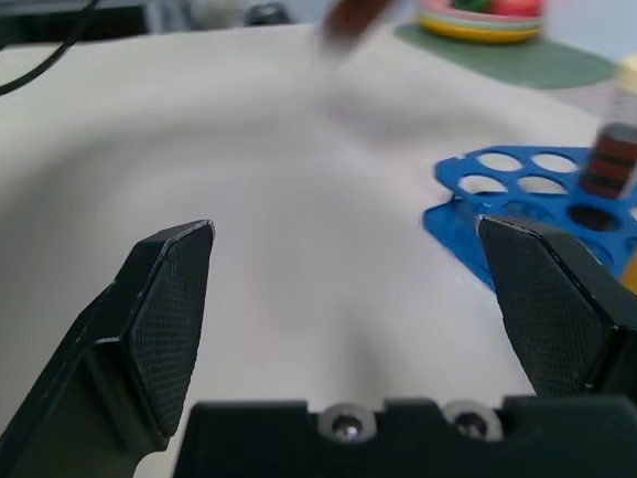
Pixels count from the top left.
1. Next, the distance between the surface at [630, 298] and the surface at [312, 307]. Round it.
7 inches
2. Is it the surface at [462, 65] or the surface at [630, 298] that's closer to the camera?
The surface at [630, 298]
3. Please determine how far apart the surface at [462, 65] and the surface at [21, 414] are. Round it.
25 inches
4. depth of the surface at [21, 414]
Round it.
2 inches
5. The surface at [312, 307] is it farther from camera than the surface at [602, 304]? Answer yes or no.
Yes
6. Now determine: the surface at [573, 193] or the surface at [201, 314], which is farther from the camera?
The surface at [573, 193]
7. Measure how far the surface at [201, 314] and the surface at [602, 304] are from each other. Round it.
3 inches
